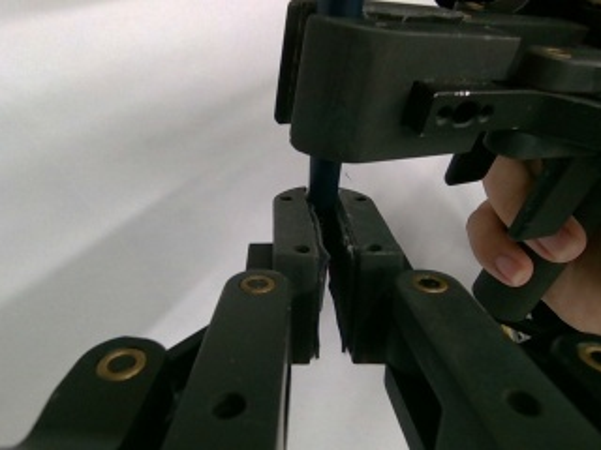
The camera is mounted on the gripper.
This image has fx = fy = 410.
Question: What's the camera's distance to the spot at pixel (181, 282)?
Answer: 14.3 cm

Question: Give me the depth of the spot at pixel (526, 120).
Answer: 7.9 cm

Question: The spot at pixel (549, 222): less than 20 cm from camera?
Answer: Yes

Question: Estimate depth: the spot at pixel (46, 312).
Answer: 11.5 cm

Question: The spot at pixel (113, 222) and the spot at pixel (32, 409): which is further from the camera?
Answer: The spot at pixel (113, 222)

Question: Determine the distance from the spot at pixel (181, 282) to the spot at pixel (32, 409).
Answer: 5.5 cm

